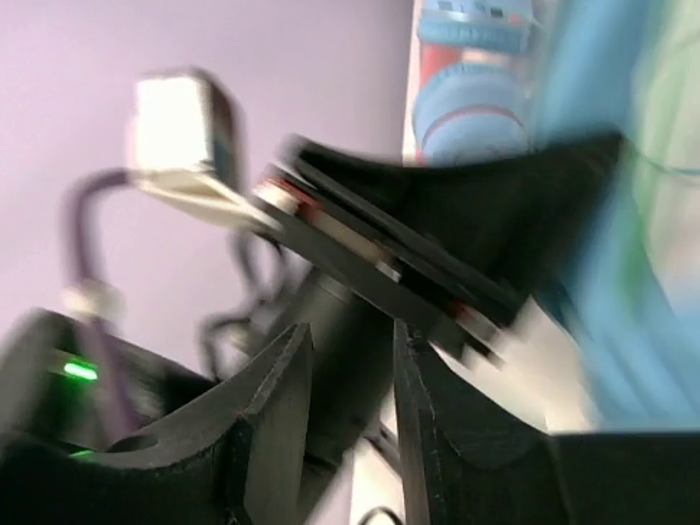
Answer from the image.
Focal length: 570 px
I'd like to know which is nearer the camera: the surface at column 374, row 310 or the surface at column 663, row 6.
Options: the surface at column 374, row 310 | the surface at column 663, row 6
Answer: the surface at column 374, row 310
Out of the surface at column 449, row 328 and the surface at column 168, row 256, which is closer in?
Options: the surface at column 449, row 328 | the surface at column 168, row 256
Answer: the surface at column 449, row 328
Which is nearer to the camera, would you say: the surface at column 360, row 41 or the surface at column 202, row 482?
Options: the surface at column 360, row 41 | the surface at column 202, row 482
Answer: the surface at column 202, row 482
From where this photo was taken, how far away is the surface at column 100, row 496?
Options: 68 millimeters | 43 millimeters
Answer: 43 millimeters
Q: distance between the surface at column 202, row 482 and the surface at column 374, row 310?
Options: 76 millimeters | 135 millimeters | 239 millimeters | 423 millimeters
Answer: 135 millimeters
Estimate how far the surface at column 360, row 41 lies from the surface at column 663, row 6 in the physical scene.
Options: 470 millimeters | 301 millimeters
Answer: 470 millimeters
